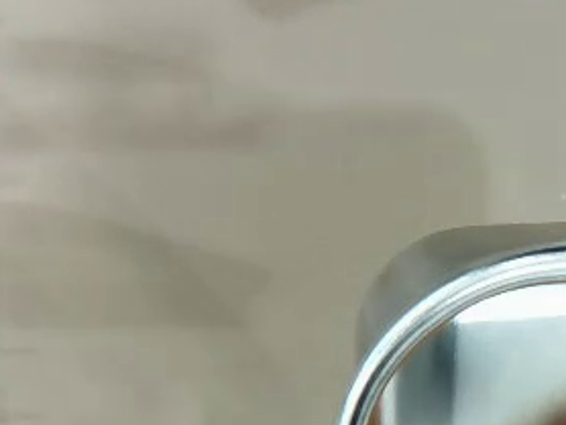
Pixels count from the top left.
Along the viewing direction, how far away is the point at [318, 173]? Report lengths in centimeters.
33.1 centimeters

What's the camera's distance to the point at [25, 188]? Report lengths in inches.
12.9 inches

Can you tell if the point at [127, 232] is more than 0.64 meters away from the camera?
no

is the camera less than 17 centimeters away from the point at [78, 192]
no

